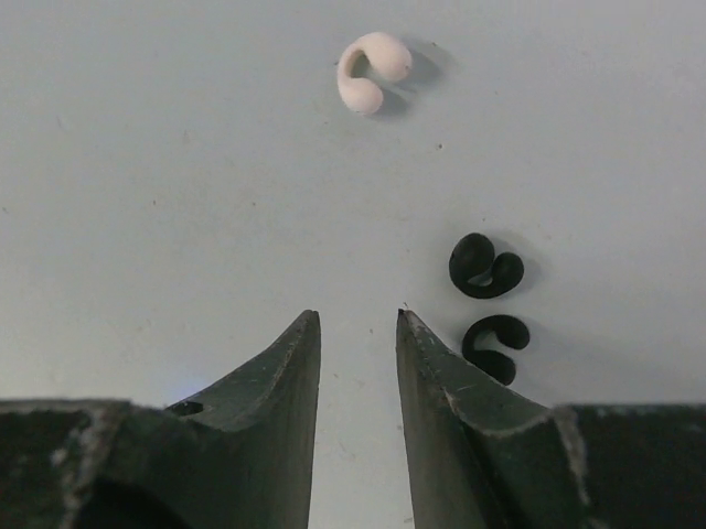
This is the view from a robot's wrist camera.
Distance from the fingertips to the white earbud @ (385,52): 90 millimeters.
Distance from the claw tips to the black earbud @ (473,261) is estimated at 51 millimeters.
